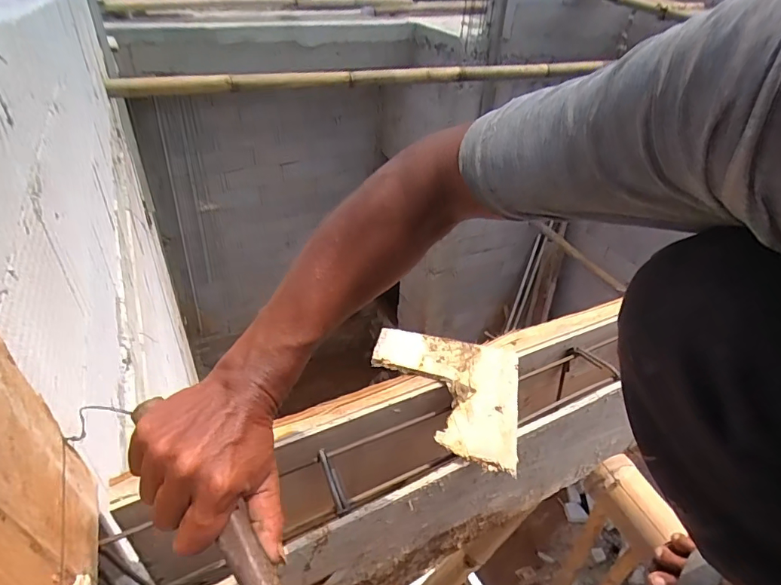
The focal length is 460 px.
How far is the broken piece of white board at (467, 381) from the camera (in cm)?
61.4
